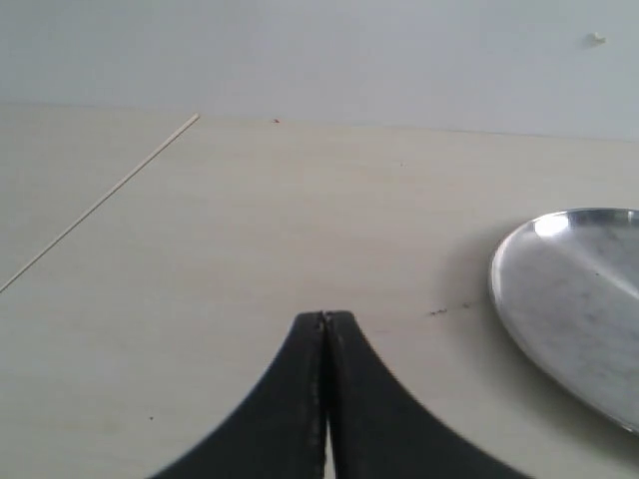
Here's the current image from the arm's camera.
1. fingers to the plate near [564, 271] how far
35.2 cm.
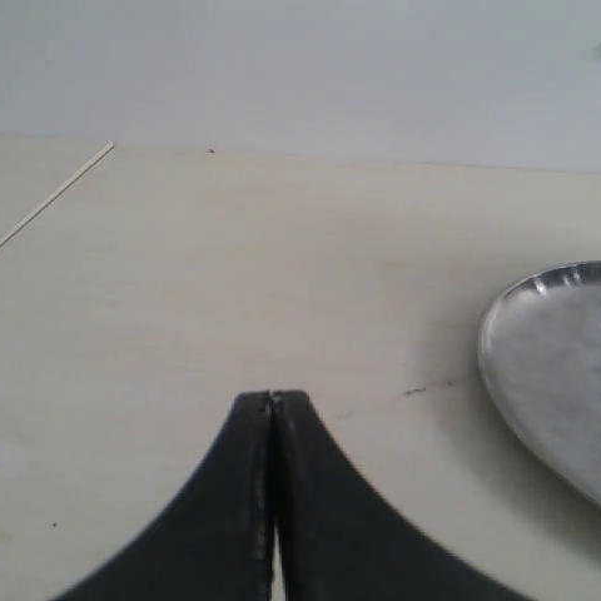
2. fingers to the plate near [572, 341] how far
35.2 cm.
